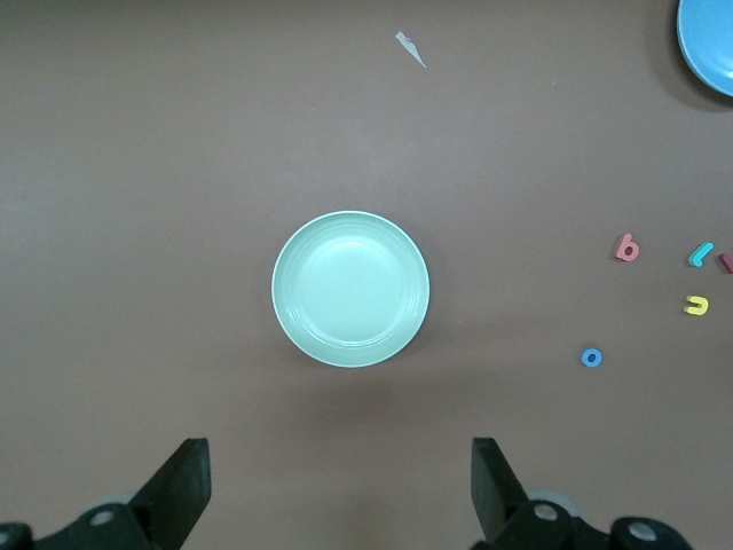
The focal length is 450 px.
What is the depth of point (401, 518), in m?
0.613
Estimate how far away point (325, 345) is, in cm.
57.7
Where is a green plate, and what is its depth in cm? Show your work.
Position in the image: (349, 275)
Edges: (295, 233), (406, 344)
Apparent size = √((406 − 295)² + (344 − 233)²) = 157 px
Real size ≈ 19.7 cm
Distance from the camera = focal length × real size / apparent size = 450 × 19.7 / 157 = 56.5 cm
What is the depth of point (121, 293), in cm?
58.9
